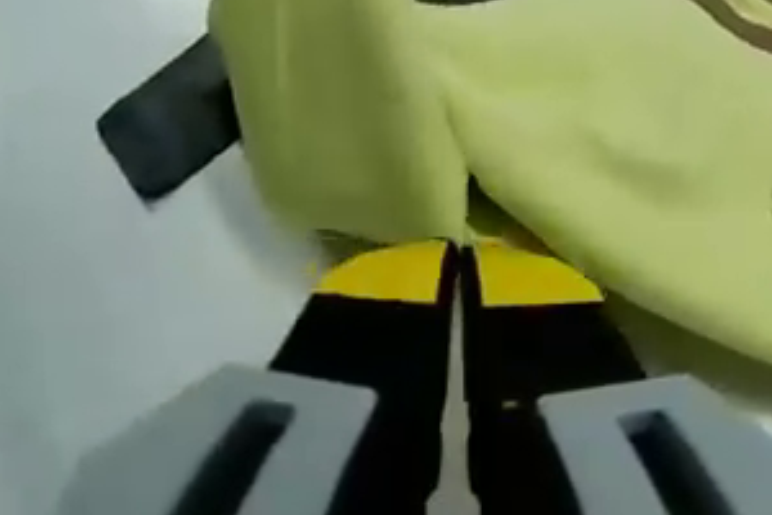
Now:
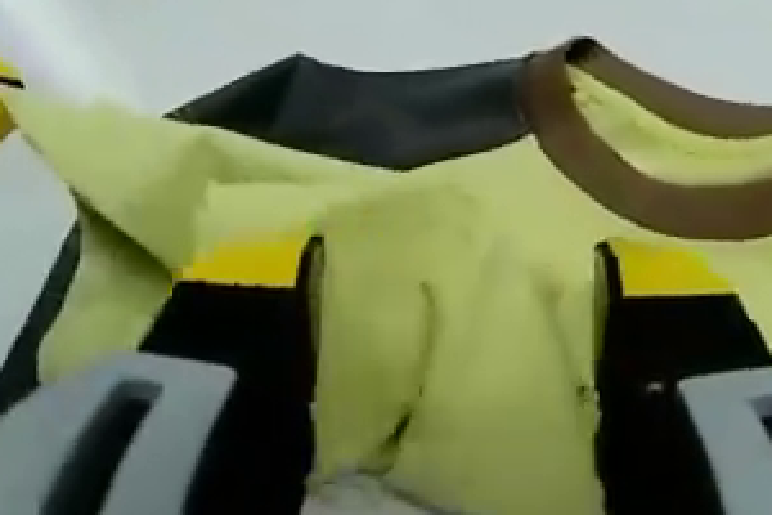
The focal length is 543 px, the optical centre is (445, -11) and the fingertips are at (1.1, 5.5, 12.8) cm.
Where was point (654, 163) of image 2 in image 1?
[748, 13]
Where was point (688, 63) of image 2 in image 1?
out of view
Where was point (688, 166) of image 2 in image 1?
[770, 20]
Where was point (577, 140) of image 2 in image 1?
out of view
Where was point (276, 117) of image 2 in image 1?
out of view
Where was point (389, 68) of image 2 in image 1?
out of view
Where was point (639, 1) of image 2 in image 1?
out of view
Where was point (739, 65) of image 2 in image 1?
out of view
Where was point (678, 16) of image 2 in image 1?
out of view
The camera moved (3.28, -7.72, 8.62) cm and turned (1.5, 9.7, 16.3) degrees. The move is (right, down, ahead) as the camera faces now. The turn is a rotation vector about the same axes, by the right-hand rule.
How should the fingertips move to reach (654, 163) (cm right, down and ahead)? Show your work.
Same point in image 1: (748, 13)
Lens distortion: too large to triangulate
Estimated depth ≈ 16.7 cm
Right of the camera ≈ 7.0 cm
Down from the camera ≈ 5.9 cm
From the fingertips = (right, down, depth) - fingertips = (7.0, 5.9, 16.7) - (1.1, 5.5, 12.8) = (5.9, 0.4, 3.9) cm
Would the fingertips close on that exact spot? no
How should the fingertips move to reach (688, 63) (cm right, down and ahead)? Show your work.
Same point in image 1: out of view, so can't triangulate
Estimated depth ≈ 20.5 cm
Right of the camera ≈ 9.9 cm
Down from the camera ≈ 3.0 cm
From the fingertips = (right, down, depth) - fingertips = (9.9, 3.0, 20.5) - (1.1, 5.5, 12.8) = (8.8, -2.5, 7.7) cm
Would the fingertips close on that exact spot? no
